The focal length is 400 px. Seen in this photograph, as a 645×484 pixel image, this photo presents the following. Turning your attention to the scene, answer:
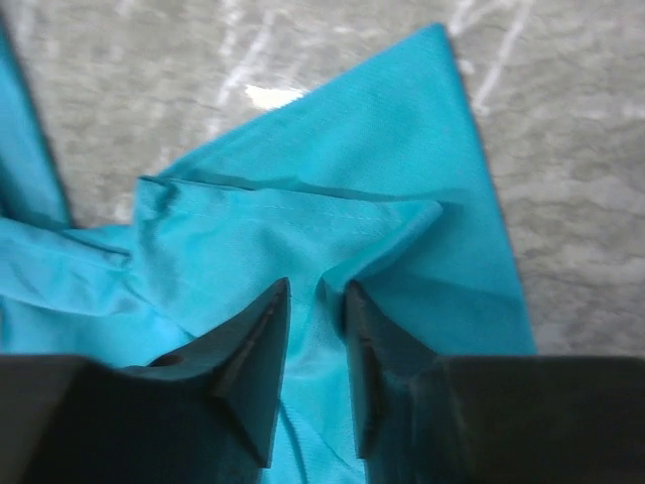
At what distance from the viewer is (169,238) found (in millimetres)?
190

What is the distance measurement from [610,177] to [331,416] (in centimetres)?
14.8

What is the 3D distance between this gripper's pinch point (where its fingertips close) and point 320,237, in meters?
0.02

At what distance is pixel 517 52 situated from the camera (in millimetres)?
137

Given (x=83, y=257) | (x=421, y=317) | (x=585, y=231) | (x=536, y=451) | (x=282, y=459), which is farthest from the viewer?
(x=83, y=257)

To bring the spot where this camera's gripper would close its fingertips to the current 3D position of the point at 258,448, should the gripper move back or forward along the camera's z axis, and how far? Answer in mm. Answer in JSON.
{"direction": "back", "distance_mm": 59}

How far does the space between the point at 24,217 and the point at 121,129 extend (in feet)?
0.33

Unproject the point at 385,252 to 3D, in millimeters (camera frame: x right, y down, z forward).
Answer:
(21, 5, 152)

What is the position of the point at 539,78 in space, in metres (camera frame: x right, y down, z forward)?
(0.073, -0.056, 0.136)

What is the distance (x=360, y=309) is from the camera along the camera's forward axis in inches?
4.39

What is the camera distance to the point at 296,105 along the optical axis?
0.561 feet

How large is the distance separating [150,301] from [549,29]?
0.20 metres

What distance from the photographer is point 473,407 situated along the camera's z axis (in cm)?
3.1

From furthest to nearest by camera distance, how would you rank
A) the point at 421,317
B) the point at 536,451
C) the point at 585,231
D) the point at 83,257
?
the point at 83,257, the point at 421,317, the point at 585,231, the point at 536,451

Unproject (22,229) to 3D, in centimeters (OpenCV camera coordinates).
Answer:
(-18.1, -0.6, 23.0)

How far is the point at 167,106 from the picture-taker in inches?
8.10

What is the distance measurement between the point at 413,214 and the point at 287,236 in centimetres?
5.3

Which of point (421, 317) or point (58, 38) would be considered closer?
point (421, 317)

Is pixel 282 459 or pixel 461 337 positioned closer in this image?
pixel 461 337

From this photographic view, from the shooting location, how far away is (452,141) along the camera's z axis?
149 millimetres

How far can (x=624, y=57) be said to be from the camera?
12.6 centimetres

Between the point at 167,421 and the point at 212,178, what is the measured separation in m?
0.15

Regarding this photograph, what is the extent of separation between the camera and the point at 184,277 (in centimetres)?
19.0

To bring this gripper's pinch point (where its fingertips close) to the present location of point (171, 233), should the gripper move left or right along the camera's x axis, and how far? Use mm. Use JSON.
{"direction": "left", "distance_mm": 71}

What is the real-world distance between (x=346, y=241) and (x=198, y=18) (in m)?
0.13

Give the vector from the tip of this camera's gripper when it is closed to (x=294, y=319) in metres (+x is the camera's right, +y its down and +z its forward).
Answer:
(-0.011, 0.017, 0.027)

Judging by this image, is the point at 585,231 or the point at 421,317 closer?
the point at 585,231
